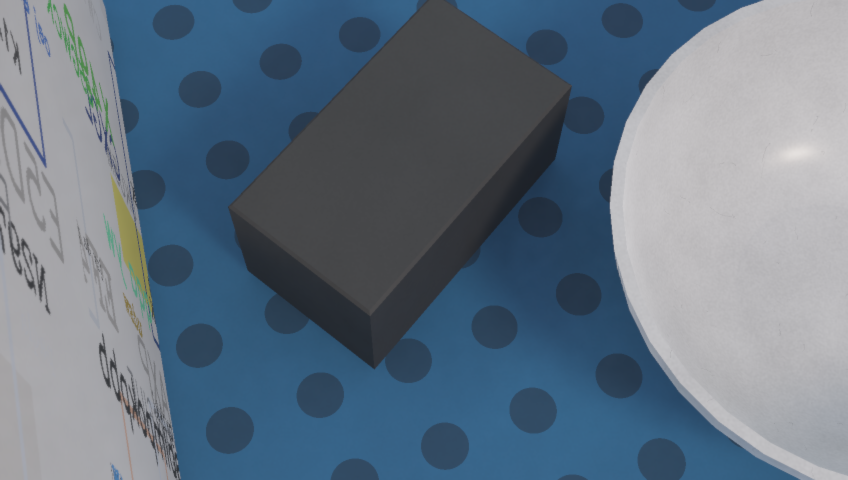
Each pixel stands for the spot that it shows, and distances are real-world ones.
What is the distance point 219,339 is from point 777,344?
0.482ft

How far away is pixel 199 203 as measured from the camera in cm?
34.8

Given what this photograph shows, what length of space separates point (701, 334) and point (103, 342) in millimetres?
157

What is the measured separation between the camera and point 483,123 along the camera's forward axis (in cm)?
31.2

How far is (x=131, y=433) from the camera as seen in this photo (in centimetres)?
25.4

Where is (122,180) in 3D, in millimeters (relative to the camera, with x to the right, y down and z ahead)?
(-79, -15, 327)

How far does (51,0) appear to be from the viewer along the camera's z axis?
271 mm

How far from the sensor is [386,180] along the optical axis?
0.305 m

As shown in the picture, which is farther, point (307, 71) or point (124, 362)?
point (307, 71)

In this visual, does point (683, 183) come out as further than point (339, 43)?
No

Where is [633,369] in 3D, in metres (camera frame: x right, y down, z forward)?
(0.055, 0.034, 0.330)

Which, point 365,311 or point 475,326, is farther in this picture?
point 475,326

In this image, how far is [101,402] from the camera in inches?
8.97

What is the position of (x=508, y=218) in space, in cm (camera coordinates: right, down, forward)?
(2.3, -0.6, 34.7)

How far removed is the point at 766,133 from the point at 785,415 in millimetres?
78

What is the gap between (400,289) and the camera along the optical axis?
0.300 meters

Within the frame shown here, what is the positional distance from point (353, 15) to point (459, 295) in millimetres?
94

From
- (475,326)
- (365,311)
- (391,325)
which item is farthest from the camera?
(475,326)

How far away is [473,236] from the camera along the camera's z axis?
0.329 metres

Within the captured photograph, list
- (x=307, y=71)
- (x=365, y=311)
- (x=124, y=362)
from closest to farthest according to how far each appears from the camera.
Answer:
(x=124, y=362) → (x=365, y=311) → (x=307, y=71)

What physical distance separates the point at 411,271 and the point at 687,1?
0.139 m

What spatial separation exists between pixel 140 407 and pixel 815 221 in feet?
0.615

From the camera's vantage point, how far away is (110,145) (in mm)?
318
